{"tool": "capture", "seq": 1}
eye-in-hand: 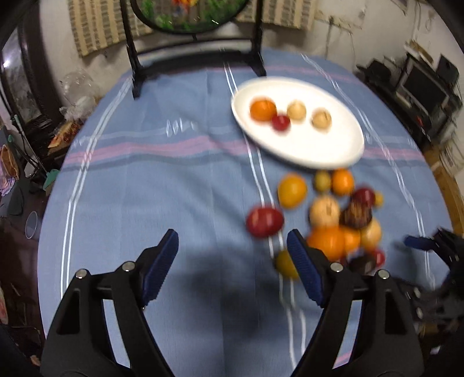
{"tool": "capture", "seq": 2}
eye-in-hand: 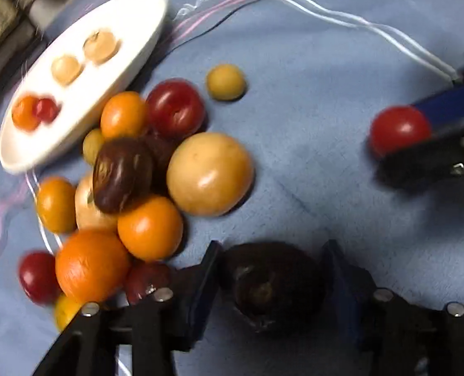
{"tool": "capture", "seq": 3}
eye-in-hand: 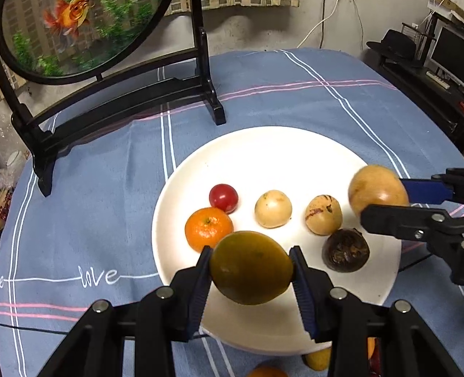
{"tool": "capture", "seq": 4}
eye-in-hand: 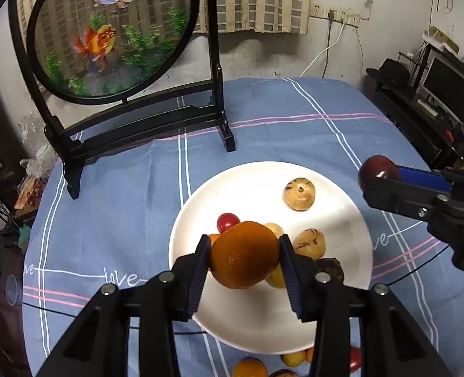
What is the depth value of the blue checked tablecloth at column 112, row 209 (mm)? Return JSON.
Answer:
{"estimate_mm": 296}
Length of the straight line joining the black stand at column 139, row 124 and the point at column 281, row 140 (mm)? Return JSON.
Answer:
{"estimate_mm": 276}
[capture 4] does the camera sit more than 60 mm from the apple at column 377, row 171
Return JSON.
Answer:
{"estimate": true}
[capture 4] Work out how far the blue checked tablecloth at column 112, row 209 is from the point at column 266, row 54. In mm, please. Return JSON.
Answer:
{"estimate_mm": 976}
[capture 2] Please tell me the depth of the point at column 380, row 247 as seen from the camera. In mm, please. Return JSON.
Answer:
{"estimate_mm": 108}
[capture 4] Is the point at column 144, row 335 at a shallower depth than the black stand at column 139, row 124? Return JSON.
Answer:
{"estimate": true}
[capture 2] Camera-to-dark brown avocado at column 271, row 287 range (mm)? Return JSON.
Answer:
{"estimate_mm": 96}
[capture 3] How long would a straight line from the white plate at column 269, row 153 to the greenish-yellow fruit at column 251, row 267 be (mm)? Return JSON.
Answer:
{"estimate_mm": 204}
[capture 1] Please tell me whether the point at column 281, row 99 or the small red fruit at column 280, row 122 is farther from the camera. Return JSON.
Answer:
{"estimate": "point at column 281, row 99"}
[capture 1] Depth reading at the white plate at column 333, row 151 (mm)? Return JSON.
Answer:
{"estimate_mm": 269}
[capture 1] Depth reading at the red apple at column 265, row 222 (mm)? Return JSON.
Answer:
{"estimate_mm": 176}
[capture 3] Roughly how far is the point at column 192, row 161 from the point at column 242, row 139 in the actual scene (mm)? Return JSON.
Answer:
{"estimate_mm": 70}
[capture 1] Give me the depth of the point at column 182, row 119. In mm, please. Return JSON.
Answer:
{"estimate_mm": 299}
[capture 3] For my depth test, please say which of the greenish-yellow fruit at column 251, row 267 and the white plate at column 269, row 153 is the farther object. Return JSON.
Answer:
{"estimate": "white plate"}
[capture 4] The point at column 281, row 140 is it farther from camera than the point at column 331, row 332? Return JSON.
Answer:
{"estimate": true}
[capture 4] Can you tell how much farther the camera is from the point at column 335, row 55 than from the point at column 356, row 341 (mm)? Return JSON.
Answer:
{"estimate_mm": 677}
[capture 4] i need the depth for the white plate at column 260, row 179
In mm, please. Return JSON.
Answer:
{"estimate_mm": 295}
